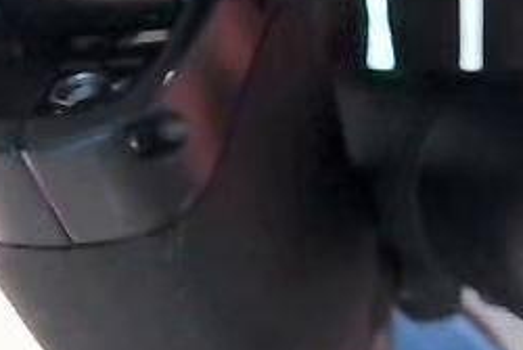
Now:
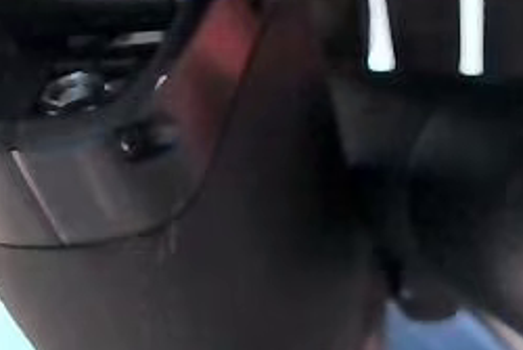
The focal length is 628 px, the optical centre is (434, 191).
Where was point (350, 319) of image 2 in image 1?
on the gripper
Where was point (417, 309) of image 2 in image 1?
on the gripper
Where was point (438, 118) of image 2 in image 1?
on the gripper
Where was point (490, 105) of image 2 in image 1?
on the gripper
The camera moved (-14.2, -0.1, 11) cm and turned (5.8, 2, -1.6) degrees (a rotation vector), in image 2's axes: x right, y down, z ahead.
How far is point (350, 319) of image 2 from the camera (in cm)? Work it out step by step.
Match in image 1: it moves with the camera, so can't triangulate
Estimated depth ~ 8.2 cm
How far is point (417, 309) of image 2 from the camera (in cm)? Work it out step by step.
Match in image 1: it moves with the camera, so can't triangulate
Estimated depth ~ 9.2 cm
